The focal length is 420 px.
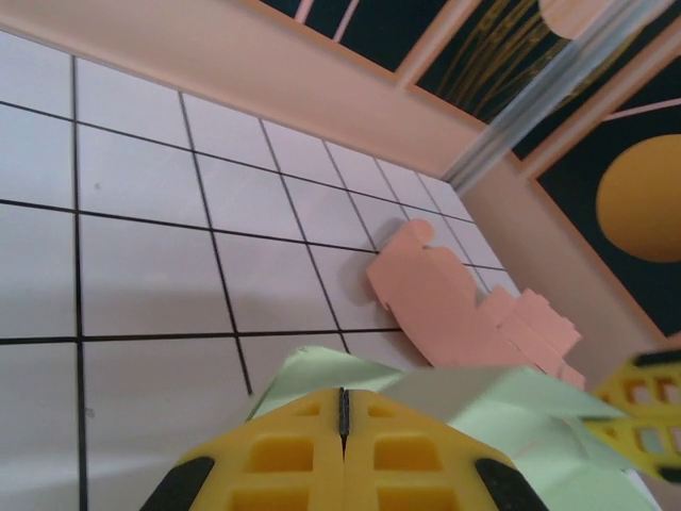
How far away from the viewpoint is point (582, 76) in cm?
66.9

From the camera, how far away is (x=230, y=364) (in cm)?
28.9

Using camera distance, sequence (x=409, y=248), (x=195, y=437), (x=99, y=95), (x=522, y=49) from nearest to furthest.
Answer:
(x=195, y=437) → (x=99, y=95) → (x=409, y=248) → (x=522, y=49)

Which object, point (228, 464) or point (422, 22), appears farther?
point (422, 22)

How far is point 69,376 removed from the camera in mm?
228

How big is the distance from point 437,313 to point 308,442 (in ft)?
1.37

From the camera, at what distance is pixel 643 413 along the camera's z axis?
17.7cm

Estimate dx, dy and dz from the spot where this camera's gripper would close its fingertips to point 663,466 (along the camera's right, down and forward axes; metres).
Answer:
(0.129, 0.049, 0.073)

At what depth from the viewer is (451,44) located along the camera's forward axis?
1.904ft

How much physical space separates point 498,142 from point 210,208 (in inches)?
22.71

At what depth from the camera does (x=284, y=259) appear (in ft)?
1.27

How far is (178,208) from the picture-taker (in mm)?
350

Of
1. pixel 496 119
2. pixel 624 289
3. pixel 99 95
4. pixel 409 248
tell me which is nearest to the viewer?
pixel 99 95

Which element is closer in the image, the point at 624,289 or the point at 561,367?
the point at 561,367

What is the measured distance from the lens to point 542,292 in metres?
0.68

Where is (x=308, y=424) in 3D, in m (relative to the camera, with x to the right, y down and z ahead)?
(-0.005, 0.029, 0.074)

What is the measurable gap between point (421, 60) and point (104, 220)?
1.546 ft

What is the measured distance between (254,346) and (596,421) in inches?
8.49

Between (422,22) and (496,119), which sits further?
(496,119)

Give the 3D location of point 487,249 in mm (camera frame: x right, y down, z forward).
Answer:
(244, -14, 686)

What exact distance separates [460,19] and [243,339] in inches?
19.89

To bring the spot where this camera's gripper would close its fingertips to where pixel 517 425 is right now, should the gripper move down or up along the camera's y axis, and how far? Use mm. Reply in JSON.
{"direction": "down", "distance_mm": 50}

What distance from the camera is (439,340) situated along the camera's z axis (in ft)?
1.45

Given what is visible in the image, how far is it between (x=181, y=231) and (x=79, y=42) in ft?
0.80

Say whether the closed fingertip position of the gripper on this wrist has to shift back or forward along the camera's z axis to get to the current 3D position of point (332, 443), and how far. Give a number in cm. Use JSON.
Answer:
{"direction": "back", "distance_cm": 2.6}

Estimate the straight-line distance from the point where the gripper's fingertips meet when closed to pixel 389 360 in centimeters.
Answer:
30.0

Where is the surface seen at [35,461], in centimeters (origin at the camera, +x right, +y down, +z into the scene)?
(-14.4, 9.6, 19.8)
